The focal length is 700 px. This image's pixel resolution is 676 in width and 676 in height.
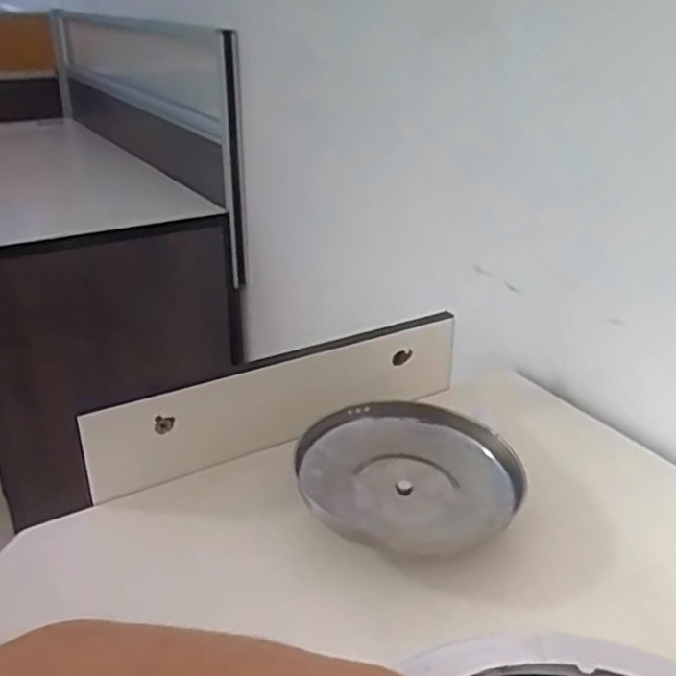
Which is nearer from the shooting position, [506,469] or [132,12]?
[506,469]

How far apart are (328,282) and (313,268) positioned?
0.070 meters

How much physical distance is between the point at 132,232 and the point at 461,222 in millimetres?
830

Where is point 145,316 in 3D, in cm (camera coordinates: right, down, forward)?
(-37.6, -4.2, 136.5)

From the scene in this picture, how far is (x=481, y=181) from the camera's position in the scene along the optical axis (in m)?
1.585

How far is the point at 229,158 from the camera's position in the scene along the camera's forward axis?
4.247 feet

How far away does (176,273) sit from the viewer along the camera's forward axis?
139.6cm

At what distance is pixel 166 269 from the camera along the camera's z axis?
136.6cm

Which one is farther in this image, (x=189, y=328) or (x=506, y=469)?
(x=189, y=328)

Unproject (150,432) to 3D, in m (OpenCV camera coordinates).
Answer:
(-0.164, 0.083, 0.612)

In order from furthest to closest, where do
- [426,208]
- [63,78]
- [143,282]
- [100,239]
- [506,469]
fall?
[63,78] → [426,208] → [143,282] → [100,239] → [506,469]

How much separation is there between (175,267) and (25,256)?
277 millimetres

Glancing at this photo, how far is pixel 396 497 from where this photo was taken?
587 mm

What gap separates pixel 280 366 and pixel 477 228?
3.953 ft

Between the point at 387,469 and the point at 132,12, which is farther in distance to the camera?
the point at 132,12

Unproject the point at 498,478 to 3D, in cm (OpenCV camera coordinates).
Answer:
(13.6, 11.9, 59.2)

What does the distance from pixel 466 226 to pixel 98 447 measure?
131.0cm

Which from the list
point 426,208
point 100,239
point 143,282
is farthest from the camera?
point 426,208

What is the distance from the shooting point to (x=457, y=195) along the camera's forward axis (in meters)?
1.676

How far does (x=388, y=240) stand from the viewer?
184.4 cm

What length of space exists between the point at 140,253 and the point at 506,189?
2.712ft

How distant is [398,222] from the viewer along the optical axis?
5.806 feet

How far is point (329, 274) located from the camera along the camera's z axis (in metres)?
1.963
